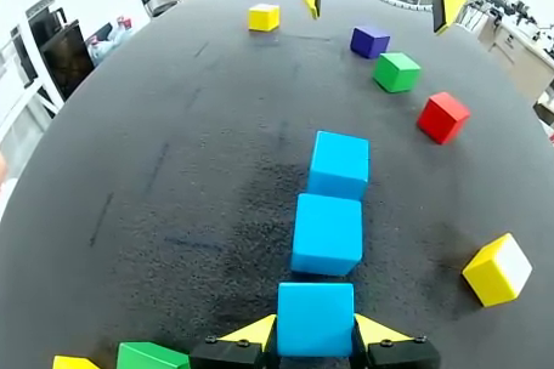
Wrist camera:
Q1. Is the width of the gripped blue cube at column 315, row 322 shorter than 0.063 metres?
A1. yes

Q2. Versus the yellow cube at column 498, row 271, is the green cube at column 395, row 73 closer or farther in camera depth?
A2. farther

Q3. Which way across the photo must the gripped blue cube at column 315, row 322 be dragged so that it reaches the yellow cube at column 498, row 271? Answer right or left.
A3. right

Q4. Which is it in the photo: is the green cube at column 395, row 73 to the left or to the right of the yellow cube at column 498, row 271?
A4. left

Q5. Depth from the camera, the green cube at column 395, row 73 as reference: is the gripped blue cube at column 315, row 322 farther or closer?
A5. closer

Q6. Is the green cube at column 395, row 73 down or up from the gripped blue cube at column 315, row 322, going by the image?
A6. up

